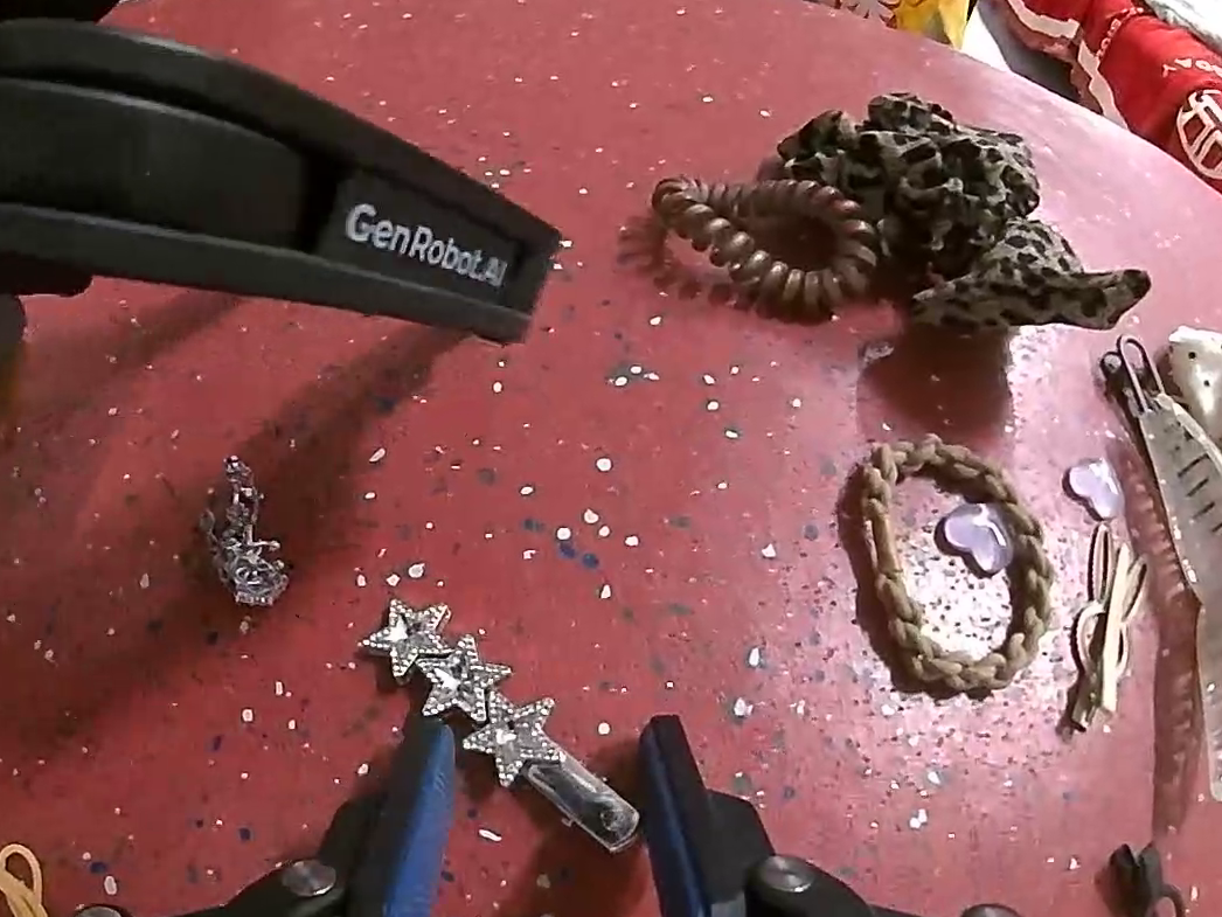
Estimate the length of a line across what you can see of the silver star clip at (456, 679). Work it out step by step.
Physical size ≈ 1.5 cm
Endpoints: (420, 662), (491, 697)
Apparent size = √((491 - 420)² + (697 - 662)²) = 79 px
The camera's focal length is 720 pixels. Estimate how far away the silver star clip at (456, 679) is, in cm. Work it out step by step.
Distance from the camera = focal length · physical size / apparent size = 720 · 1.5 / 79 = 13.7 cm
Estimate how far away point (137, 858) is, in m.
0.120
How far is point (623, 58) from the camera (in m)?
0.226
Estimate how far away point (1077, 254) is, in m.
0.188
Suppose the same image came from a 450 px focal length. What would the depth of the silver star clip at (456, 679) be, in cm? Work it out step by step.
Distance from the camera = focal length · physical size / apparent size = 450 · 1.5 / 79 = 8.5 cm
